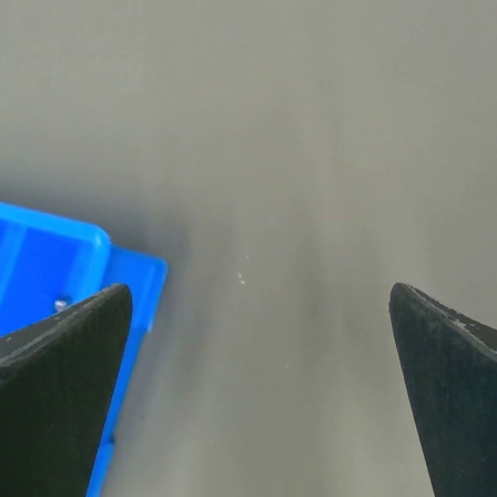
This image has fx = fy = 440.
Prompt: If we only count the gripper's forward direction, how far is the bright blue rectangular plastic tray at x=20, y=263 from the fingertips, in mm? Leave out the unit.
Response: 138

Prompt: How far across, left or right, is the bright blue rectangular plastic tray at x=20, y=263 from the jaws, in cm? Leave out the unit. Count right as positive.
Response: -20.9

